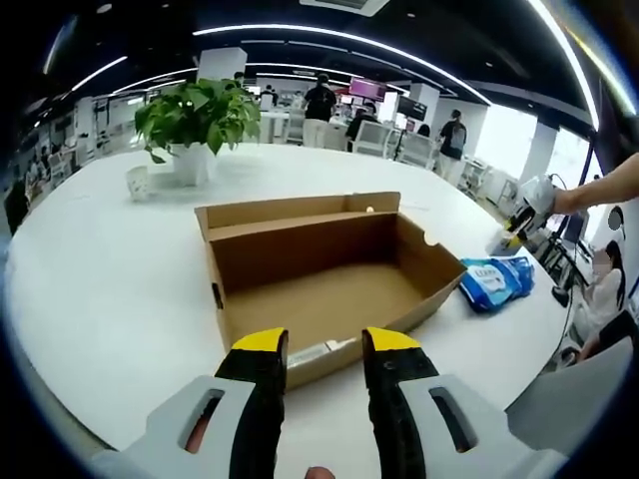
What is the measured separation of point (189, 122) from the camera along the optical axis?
0.353 m

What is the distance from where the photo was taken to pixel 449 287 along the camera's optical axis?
227 mm

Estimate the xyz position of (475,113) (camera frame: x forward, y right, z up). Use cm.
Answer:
(397.3, 408.6, 342.9)

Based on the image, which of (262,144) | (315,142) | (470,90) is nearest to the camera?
(262,144)

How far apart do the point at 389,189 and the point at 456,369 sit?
23.77 inches

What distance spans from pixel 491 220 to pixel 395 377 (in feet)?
3.134

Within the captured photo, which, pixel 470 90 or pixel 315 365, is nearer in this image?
pixel 315 365

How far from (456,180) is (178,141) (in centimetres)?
427.1

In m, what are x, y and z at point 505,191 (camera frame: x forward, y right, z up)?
(3.356, 3.960, 1.033)

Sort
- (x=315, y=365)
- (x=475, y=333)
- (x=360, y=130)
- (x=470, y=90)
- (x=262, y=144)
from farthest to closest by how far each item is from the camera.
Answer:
(x=470, y=90), (x=360, y=130), (x=262, y=144), (x=475, y=333), (x=315, y=365)

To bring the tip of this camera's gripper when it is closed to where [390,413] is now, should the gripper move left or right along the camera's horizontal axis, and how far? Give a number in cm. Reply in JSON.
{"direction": "right", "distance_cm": 2.3}

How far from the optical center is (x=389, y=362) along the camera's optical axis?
77mm

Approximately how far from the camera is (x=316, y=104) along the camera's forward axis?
2.389m

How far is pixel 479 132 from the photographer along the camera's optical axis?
3980 millimetres

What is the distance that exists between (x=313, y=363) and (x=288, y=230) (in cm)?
15.5

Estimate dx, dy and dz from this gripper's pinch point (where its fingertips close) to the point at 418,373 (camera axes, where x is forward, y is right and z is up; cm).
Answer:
(-5.7, 4.0, -0.5)

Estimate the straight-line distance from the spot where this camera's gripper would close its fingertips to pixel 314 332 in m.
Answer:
0.124

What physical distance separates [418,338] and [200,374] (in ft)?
0.894

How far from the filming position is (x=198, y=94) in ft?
1.000

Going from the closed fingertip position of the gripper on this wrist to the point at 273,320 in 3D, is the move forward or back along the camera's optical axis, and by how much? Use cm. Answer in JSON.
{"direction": "forward", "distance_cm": 11.1}

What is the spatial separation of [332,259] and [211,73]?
232.06 inches

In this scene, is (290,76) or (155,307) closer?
(155,307)

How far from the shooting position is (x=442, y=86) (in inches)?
167.40

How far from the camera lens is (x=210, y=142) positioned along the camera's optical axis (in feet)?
1.205

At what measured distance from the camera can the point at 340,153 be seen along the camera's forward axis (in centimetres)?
103.2

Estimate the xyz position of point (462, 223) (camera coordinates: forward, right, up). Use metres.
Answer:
(0.600, 0.451, 0.049)

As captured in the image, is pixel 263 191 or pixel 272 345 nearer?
pixel 272 345
